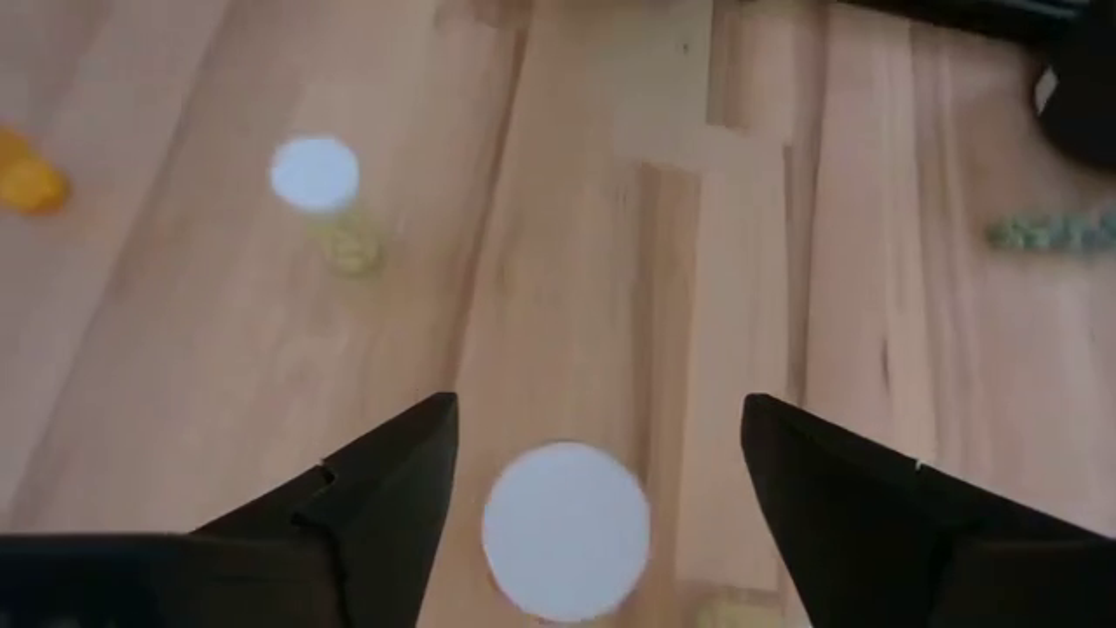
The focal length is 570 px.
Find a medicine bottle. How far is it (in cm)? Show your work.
Position in the image: (565, 527)
Edge pixels: (482, 532), (649, 532)
Apparent size = 649 − 482 = 167 px
Real size ≈ 4.4 cm
Depth = focal length × real size ÷ apparent size = 570 × 4.4 ÷ 167 = 15.0 cm
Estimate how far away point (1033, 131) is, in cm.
30.8
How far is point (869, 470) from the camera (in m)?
0.073
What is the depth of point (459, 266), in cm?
23.8
